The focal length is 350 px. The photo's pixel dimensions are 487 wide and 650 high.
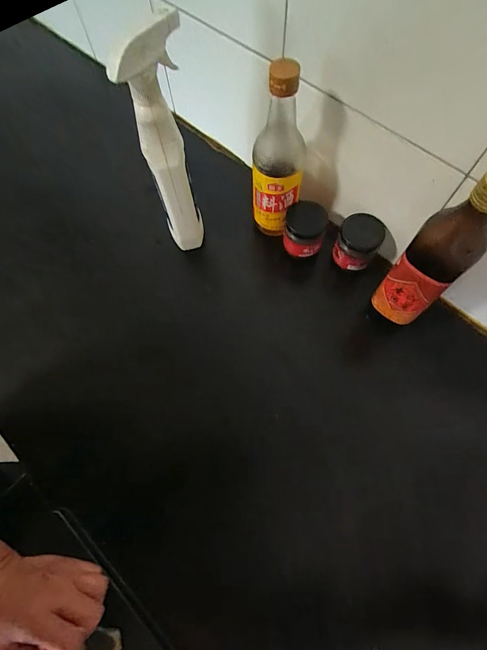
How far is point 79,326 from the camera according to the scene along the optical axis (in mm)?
563

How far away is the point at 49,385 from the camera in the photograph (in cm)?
52.0

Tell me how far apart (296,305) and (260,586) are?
0.391 meters

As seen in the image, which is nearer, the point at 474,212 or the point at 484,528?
the point at 474,212

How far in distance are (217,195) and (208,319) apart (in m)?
0.222

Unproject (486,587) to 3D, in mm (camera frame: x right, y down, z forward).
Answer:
(297, 320, 427)

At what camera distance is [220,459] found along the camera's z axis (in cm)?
53.6

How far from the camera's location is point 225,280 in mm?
562

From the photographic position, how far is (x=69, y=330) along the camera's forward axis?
0.558 m

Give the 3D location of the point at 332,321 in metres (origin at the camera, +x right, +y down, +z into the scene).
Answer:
(0.142, -0.006, 0.549)

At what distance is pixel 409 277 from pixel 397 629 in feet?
1.379

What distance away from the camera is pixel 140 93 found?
0.342 metres

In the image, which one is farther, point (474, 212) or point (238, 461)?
point (238, 461)

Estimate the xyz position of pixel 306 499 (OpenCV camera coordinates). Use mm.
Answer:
(94, 260, 521)

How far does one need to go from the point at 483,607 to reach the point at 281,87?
628 mm

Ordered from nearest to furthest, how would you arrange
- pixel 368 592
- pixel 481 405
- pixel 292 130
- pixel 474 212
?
1. pixel 474 212
2. pixel 292 130
3. pixel 368 592
4. pixel 481 405

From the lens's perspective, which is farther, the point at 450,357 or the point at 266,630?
the point at 450,357

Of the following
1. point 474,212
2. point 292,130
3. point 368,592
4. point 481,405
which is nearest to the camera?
point 474,212

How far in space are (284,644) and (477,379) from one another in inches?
17.06

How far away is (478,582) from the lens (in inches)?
17.02

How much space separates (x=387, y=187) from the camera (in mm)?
430

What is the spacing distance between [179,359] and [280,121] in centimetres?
37.2

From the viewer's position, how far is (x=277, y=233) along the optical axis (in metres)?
0.548
